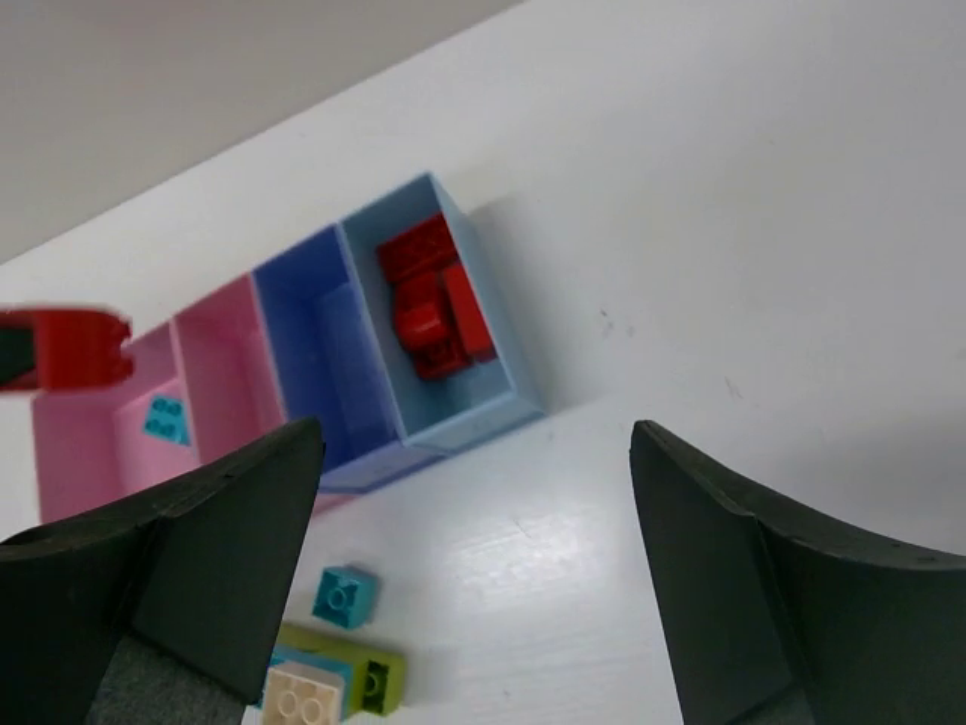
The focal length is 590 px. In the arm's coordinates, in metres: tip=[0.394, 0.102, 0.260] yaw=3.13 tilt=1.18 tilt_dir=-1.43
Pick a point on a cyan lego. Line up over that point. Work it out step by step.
Cyan lego: pixel (346, 594)
Where the gripper would land: (632, 492)
Error right in the picture ~ -0.187 m
Error up in the picture ~ -0.064 m
Picture right, in the arm's axes = (cos(yaw), sin(yaw)) = (cos(3.13), sin(3.13)) = (-1.000, 0.012)
Picture up, in the arm's axes = (-sin(yaw), cos(yaw)) = (-0.012, -1.000)
Move = error right * picture right + error up * picture up = -0.187 * (-1.000, 0.012) + (-0.064) * (-0.012, -1.000) = (0.188, 0.062) m
Goal = tip + move = (0.394, 0.102) + (0.188, 0.062) = (0.582, 0.164) m
Distance to move = sqrt(0.188**2 + 0.062**2) = 0.198 m
Lined up already (within 0.02 m)? 0.198 >= 0.02, so no
